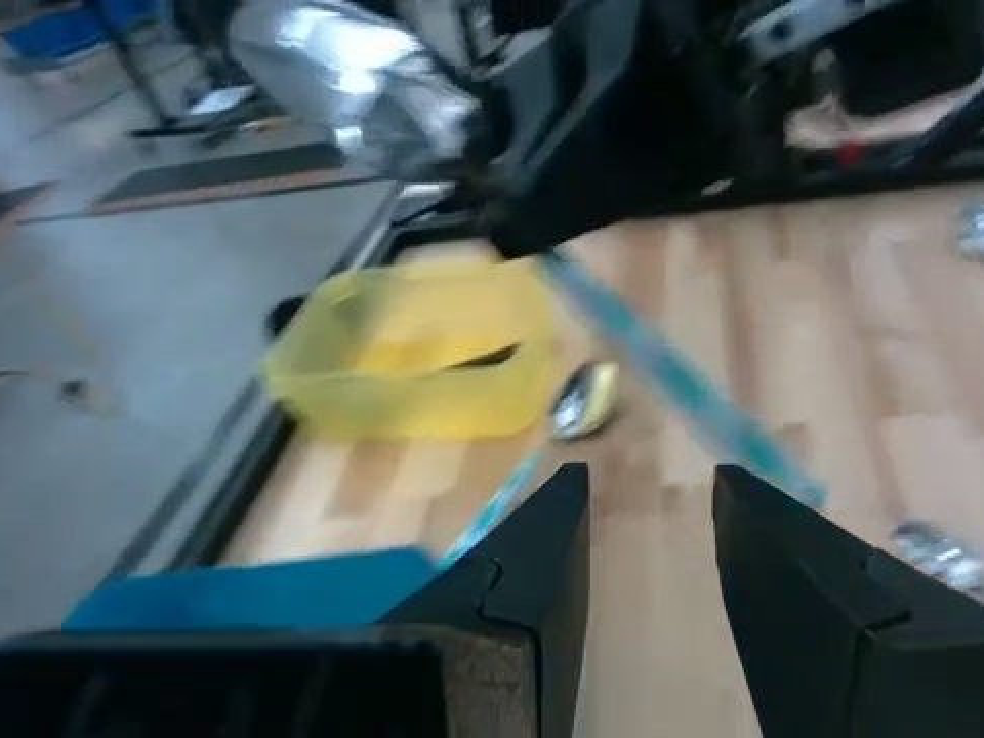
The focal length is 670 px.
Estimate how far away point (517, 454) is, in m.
0.431
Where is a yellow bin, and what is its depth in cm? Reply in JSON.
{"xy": [419, 378], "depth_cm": 41.7}
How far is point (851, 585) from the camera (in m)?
0.066
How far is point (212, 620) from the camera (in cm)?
33.4
